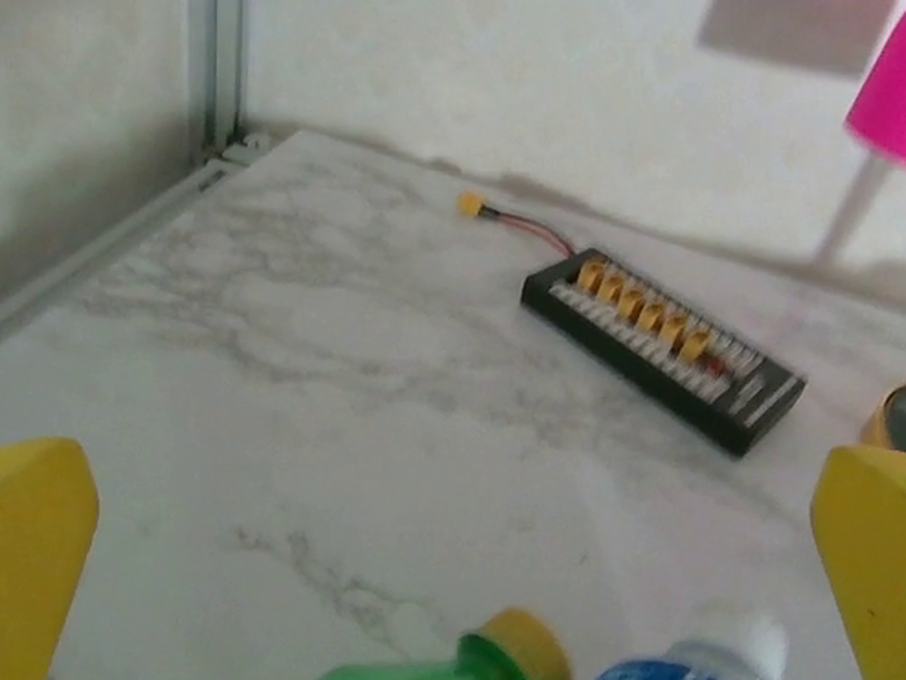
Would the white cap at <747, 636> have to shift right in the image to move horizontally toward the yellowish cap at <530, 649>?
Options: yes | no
no
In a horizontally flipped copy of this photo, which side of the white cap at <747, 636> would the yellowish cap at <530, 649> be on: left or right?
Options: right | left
right
